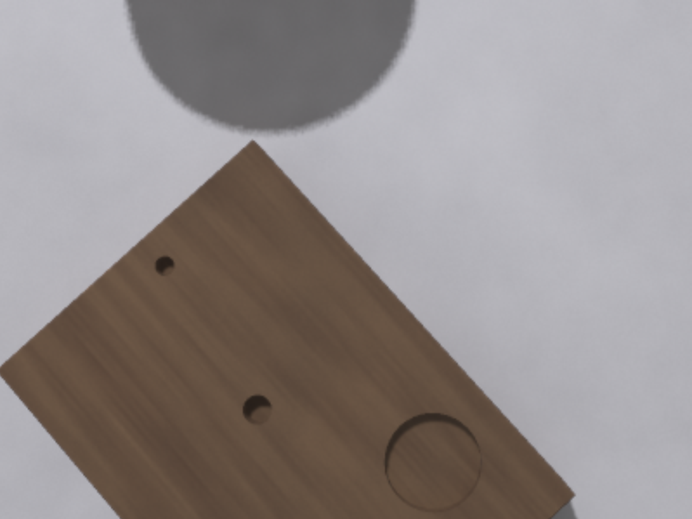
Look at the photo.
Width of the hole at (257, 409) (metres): 0.008 meters
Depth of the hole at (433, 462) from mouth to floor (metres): 0.004 meters
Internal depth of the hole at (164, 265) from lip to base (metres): 0.004 meters
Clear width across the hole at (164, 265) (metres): 0.006 meters
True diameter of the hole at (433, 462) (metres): 0.026 meters
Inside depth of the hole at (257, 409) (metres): 0.005 meters
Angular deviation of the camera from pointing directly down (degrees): 5°
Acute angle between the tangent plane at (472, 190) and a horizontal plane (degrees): 0°
